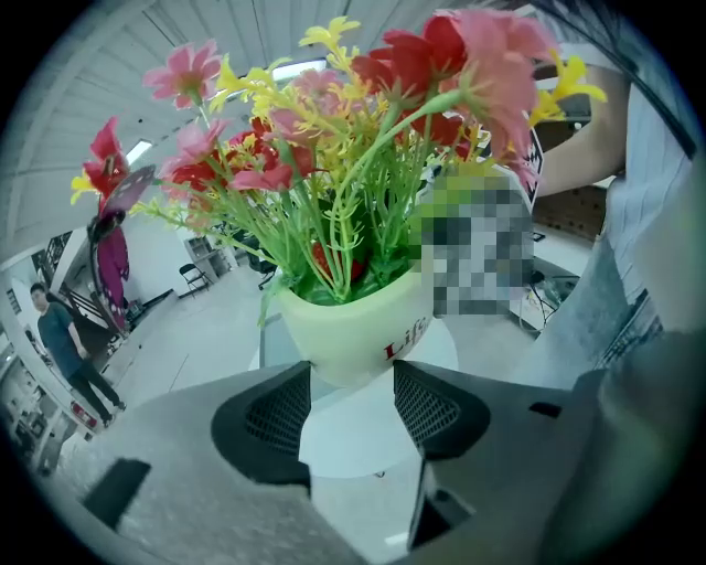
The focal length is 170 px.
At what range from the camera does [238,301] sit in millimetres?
2371

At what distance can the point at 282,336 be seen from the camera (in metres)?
0.453

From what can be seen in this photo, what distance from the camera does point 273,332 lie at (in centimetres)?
47.3

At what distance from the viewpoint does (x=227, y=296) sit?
264.2cm

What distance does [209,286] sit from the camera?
3393mm

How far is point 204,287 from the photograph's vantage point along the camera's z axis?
10.906 feet

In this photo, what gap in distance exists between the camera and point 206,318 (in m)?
2.125
